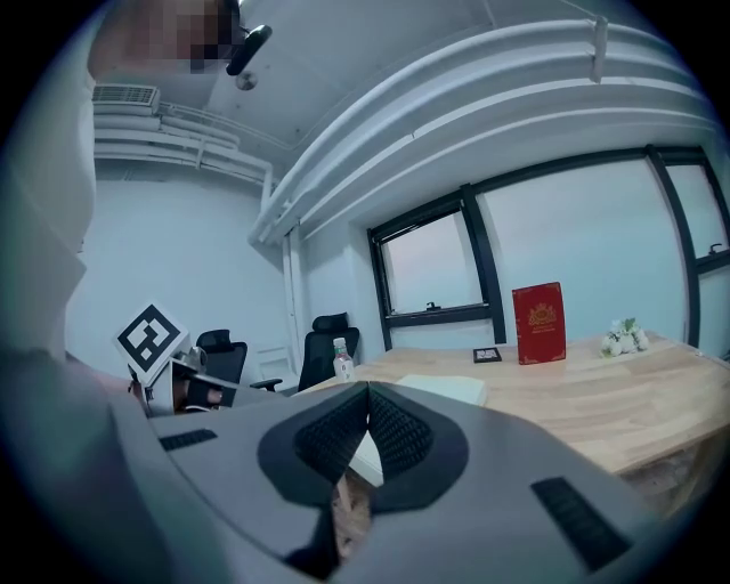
> Of the two, the point at (285, 147) and the point at (477, 225), which one is farther back?
The point at (285, 147) is the more distant one.
> If I'm looking through this camera, how far away is the point at (332, 201), in meters?
I'd say 1.40 m.
> How far from the camera would you say the point at (277, 180) is, in meters?
1.77 m from the camera.
> Which is farther out, the point at (483, 202) or the point at (410, 333)?
The point at (410, 333) lies farther out.
> Using depth, how far is the point at (410, 333) from the point at (483, 202), in meters?
Roughly 1.17 m in a straight line.
> Checking: how far is the point at (477, 225) from the point at (332, 201), in meters?
Straight line: 1.18 m.
